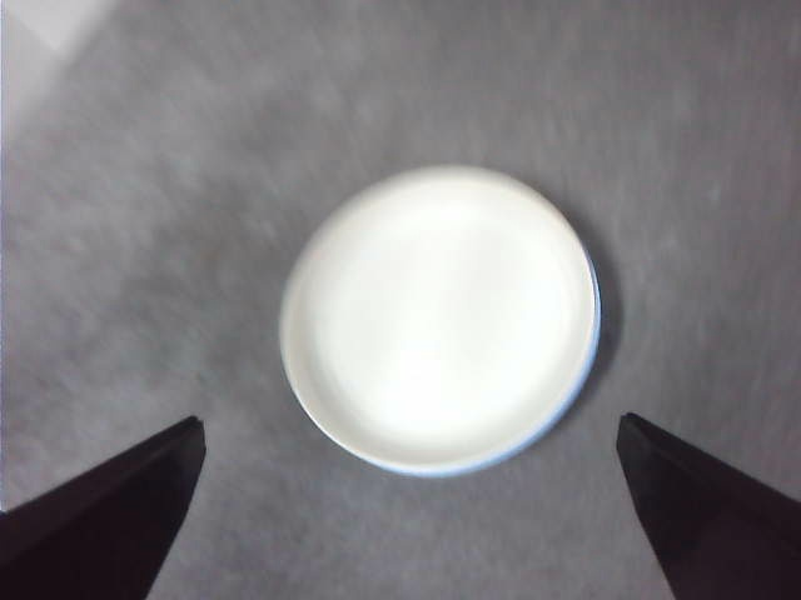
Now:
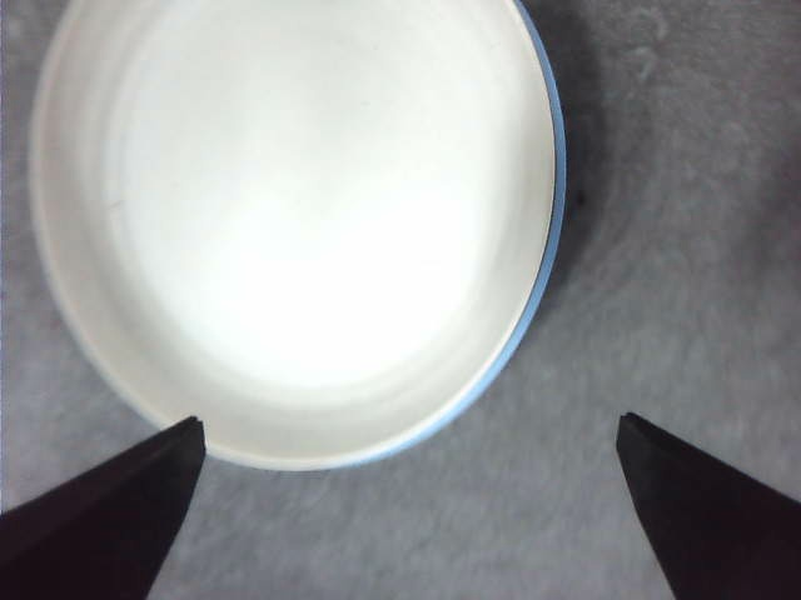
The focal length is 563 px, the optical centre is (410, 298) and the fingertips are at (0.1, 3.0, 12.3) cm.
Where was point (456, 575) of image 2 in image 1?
[517, 579]
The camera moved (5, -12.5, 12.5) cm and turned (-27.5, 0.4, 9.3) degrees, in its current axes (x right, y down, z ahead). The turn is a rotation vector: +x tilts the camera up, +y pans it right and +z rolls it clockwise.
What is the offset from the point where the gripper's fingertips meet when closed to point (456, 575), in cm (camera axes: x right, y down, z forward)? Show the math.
In image 1: (517, 579)
Lens distortion: small
Corrected for the turn = (517, 579) rotated by (27.5, -0.4, -9.3) degrees = (521, 271)
Shift in y = 271 - 575 = -304 px
Pixels from centre = 271 - 298 = -27 px
Depth = (focal length × move down - pixels from centre × move ahead) / shift = (563 × (-12.5) - (-27) × 12.5) / (-304) = (-7037.5 - (-337.5)) / (-304) = -6700 / (-304) = 22.0 cm
Right of the camera = (x - centre x) × depth / focal length = (456 - 410) × 22.0 / 563 = 1.8 cm
Down from the camera = (y - centre y) × depth / focal length = (575 - 298) × 22.0 / 563 = 10.8 cm
Offset = (right, down, depth) - fingertips = (1.8, 10.8, 22.0) - (0.1, 3.0, 12.3) = (1.7, 7.8, 9.7) cm
Between the fingers? no
